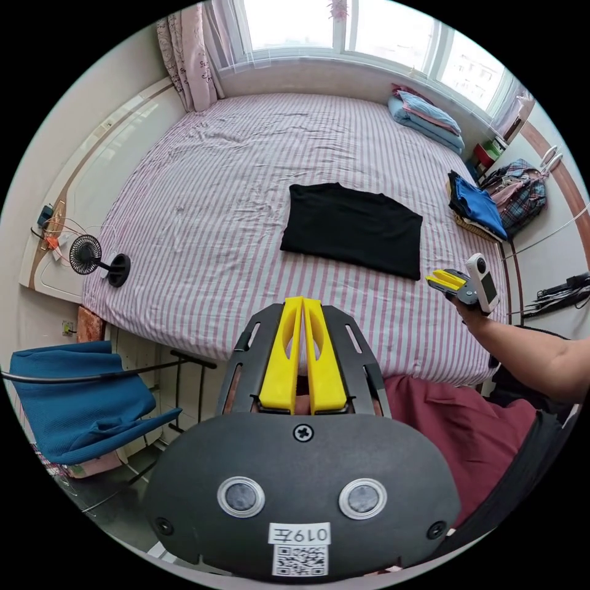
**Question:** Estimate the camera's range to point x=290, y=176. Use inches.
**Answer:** roughly 25.7 inches

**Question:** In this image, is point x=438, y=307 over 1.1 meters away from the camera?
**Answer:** nope

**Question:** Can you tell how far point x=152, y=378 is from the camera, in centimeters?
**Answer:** roughly 96.8 centimeters

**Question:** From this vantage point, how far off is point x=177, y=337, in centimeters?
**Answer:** roughly 54.0 centimeters

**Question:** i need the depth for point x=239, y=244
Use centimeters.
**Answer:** roughly 59.5 centimeters

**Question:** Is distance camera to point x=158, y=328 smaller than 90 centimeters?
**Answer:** yep

